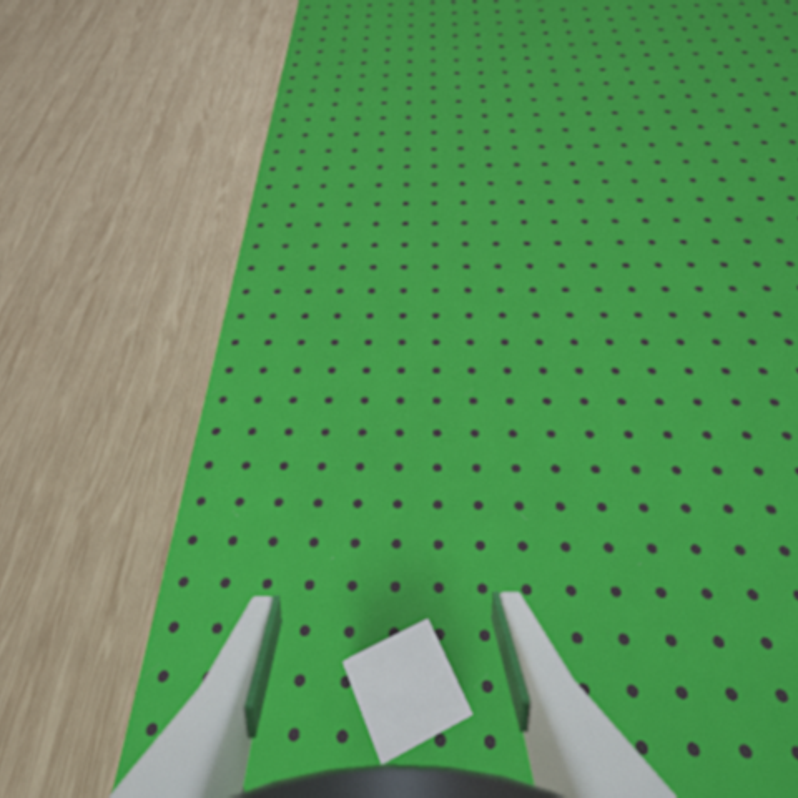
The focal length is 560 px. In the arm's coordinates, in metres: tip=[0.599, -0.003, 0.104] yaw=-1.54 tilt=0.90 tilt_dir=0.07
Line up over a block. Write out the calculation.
Block: at (406, 690)
Spot straight below the gripper: (404, 672)
Error right in the image ≈ 0.001 m
Error up in the image ≈ -0.008 m
Image right, in the arm's axes = (cos(yaw), sin(yaw)) = (cos(-1.54), sin(-1.54)) = (0.031, -1.000)
Image up, in the arm's axes = (-sin(yaw), cos(yaw)) = (1.000, 0.031)
Move = error right * image right + error up * image up = 0.001 * (0.031, -1.000) + (-0.008) * (1.000, 0.031) = (-0.008, -0.001) m
Target = tip + move = (0.599, -0.003) + (-0.008, -0.001) = (0.591, -0.004) m
Distance to move = sqrt((-0.008)^2 + (-0.001)^2) = 0.008 m
Lined up before moving (within 0.02 m)? 0.008 < 0.02, so yes
